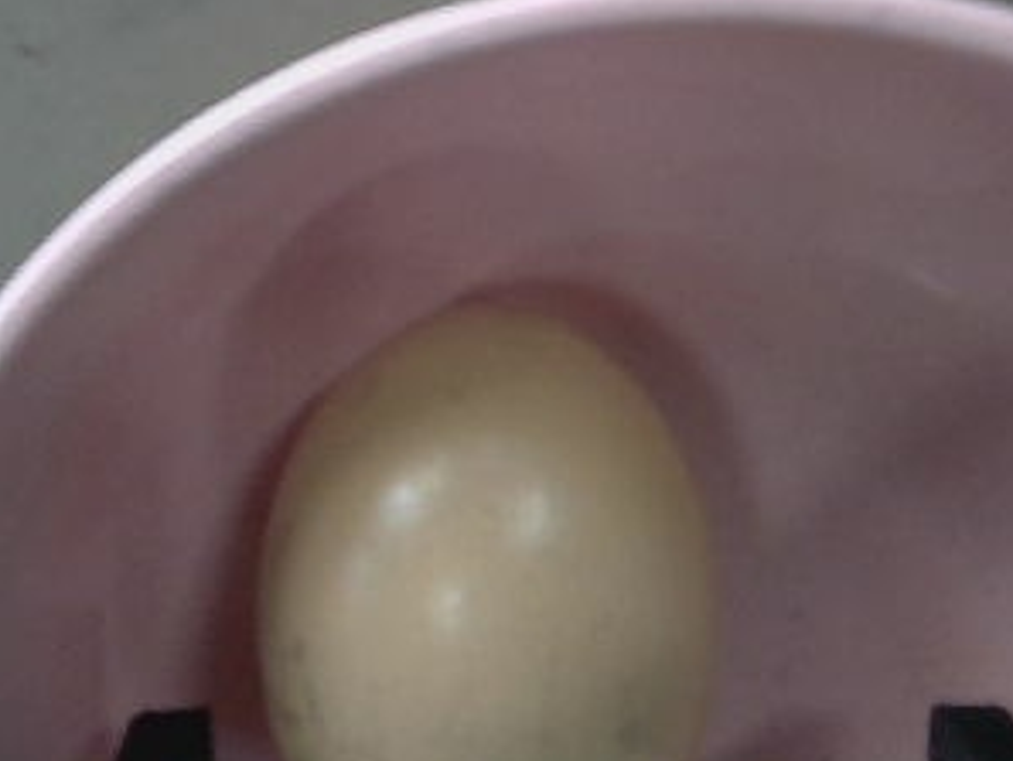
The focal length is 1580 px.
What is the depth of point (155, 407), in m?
0.144
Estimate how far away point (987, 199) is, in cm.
12.6
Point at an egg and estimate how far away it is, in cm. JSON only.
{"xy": [489, 557], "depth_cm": 13.9}
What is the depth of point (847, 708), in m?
0.168
